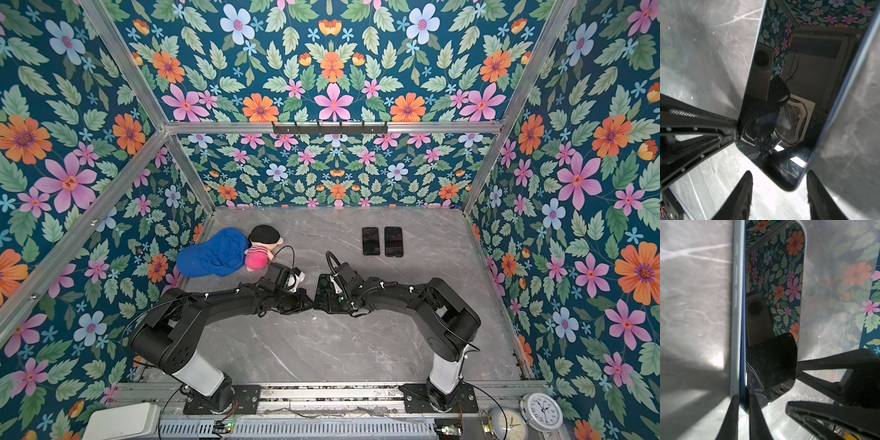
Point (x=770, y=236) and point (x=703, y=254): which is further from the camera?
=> Point (x=770, y=236).
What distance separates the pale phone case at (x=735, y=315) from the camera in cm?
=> About 8.6 cm.
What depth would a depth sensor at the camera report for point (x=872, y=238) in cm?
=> About 40.6 cm.
